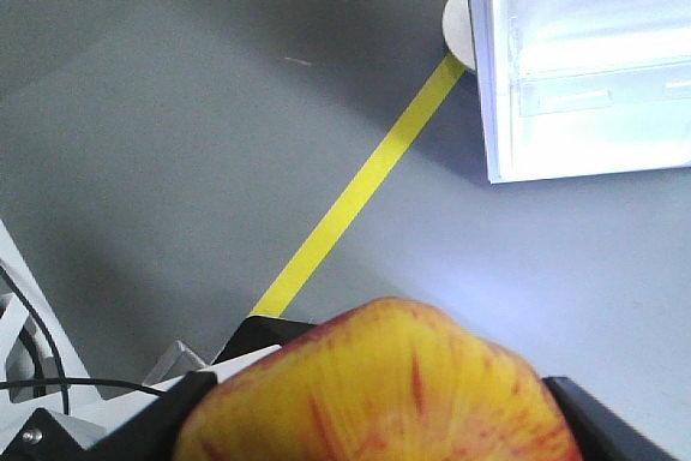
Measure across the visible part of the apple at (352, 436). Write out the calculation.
True span ≈ 6.3 cm
Edges: (179, 436), (572, 436)
Span in the image = 572 - 179 = 393 px
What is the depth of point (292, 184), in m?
1.222
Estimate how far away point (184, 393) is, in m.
0.107
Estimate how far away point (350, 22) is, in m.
1.321
